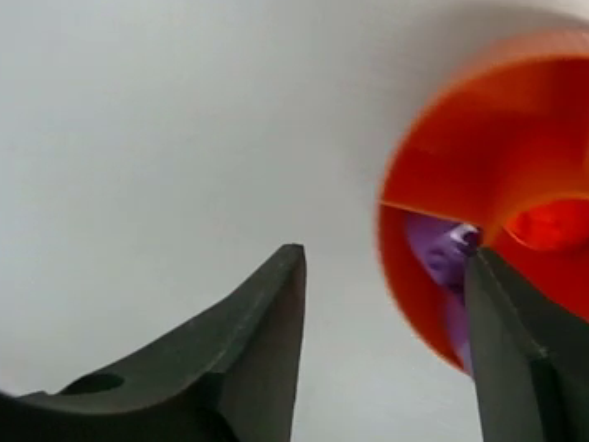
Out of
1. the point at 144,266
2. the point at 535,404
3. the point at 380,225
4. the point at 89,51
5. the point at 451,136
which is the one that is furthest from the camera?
the point at 144,266

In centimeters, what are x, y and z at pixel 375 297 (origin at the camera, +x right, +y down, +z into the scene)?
(4.8, 4.5, 38.5)

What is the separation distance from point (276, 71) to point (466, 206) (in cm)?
14.0

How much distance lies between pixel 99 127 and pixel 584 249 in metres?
0.277

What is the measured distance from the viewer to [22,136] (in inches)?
16.29

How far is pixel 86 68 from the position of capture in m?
0.381

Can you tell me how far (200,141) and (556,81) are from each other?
0.651 feet

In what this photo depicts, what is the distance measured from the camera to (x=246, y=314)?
4.16 inches

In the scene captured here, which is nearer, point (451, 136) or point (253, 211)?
point (451, 136)

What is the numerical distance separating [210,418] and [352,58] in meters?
0.278

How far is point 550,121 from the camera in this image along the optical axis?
27.9 cm

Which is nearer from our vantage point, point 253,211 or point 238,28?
point 238,28

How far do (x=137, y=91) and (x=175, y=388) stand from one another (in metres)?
0.323

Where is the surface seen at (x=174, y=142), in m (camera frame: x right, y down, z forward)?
(-0.067, -0.045, 0.383)

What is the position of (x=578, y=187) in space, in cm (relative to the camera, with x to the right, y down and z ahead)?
(9.7, -1.1, 21.0)

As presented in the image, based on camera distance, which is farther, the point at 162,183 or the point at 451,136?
the point at 162,183

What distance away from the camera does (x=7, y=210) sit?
1.446 feet

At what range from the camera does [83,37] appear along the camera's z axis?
373mm

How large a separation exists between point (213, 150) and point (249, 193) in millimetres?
32

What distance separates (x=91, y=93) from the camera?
0.387 meters

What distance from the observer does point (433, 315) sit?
27.8 centimetres

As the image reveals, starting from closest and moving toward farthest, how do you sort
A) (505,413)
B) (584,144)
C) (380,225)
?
(505,413), (584,144), (380,225)

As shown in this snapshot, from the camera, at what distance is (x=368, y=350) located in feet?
1.319
